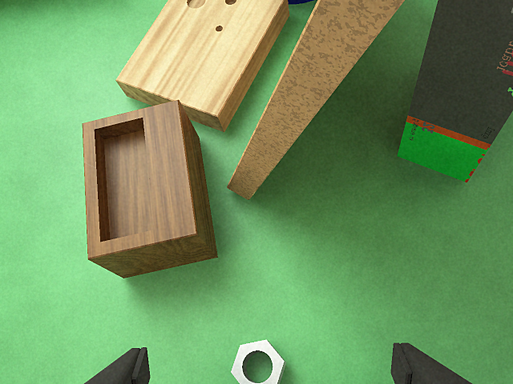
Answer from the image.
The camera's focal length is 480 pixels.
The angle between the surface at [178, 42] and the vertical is 90°.
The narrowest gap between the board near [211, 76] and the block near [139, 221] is 0.3 inches.
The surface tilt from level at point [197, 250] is 90°.
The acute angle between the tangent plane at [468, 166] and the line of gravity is 0°.
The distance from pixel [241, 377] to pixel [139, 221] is 3.1 inches.
